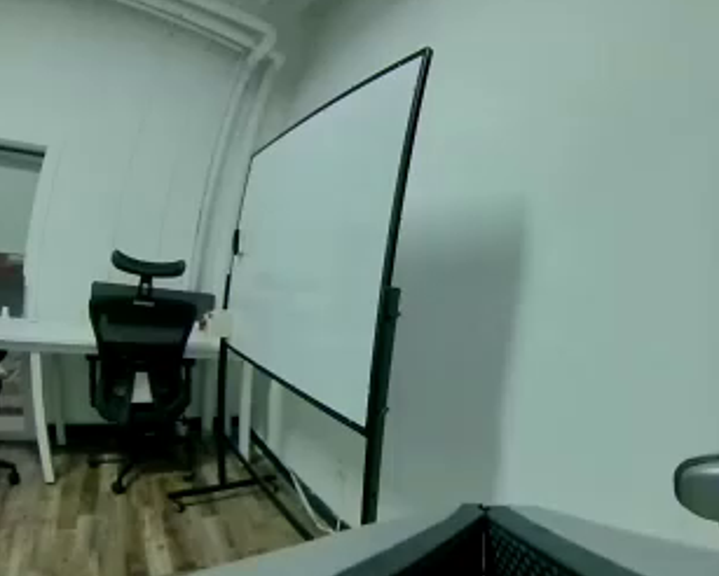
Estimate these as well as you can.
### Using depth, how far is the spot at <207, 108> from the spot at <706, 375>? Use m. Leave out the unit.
3.162

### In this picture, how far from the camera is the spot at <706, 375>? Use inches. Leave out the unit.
17.8

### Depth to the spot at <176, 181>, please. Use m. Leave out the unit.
2.511

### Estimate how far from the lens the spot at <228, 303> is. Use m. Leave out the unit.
1.740

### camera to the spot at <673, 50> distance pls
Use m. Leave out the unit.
0.596

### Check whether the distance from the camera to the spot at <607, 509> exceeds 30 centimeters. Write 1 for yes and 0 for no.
1

